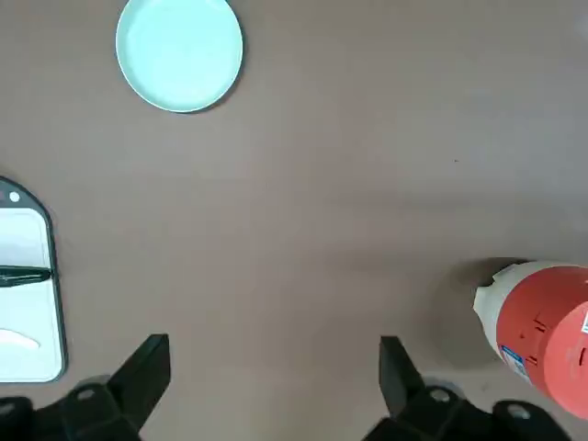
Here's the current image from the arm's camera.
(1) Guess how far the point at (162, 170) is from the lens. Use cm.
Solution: 57.0 cm
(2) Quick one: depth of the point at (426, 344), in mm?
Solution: 611 mm
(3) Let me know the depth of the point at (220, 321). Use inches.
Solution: 23.9 in
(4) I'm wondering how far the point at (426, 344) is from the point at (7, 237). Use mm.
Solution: 726 mm
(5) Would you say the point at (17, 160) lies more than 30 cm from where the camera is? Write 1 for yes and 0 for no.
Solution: 1
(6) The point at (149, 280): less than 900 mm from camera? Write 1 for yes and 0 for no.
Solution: 1
